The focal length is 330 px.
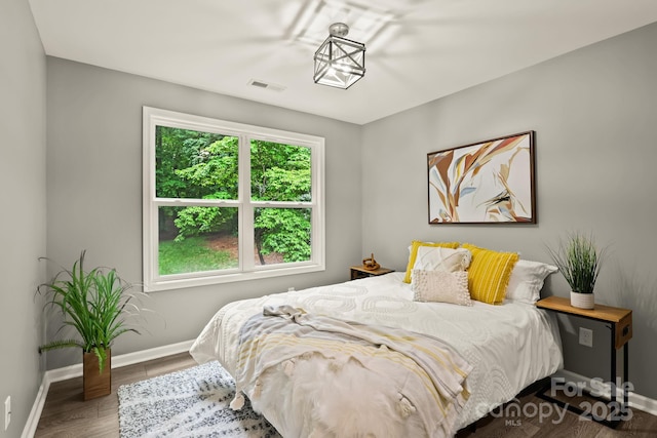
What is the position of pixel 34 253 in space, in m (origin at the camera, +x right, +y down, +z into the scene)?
(-1.95, 0.23, 2.20)

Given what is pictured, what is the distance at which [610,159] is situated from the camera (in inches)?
95.2

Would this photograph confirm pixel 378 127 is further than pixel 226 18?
Yes

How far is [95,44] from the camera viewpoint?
8.20 ft

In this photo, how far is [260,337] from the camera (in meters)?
1.95

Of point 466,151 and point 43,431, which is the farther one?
point 466,151

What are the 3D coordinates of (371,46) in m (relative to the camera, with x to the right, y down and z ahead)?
(0.32, -1.31, 2.53)

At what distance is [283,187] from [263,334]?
7.58ft

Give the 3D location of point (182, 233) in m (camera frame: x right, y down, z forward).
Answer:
(-1.46, 0.14, 3.32)

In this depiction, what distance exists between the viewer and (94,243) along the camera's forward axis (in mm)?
2811

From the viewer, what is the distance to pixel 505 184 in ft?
9.77

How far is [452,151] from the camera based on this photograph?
3420 millimetres

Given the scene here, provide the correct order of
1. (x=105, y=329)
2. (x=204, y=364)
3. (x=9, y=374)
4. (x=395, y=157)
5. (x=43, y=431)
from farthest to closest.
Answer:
(x=395, y=157) > (x=204, y=364) > (x=105, y=329) > (x=43, y=431) > (x=9, y=374)

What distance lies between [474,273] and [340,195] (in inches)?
83.1

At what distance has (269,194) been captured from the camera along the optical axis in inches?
152

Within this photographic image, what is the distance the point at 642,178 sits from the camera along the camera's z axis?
2.28 metres

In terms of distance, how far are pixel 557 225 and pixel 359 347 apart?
205 centimetres

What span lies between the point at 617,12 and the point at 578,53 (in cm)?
46

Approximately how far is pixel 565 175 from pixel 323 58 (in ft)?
6.86

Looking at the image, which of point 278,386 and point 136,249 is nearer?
point 278,386

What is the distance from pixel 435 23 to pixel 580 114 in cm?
136

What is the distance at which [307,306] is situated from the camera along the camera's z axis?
2.53 metres

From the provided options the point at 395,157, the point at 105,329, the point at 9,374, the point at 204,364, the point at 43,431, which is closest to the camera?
the point at 9,374
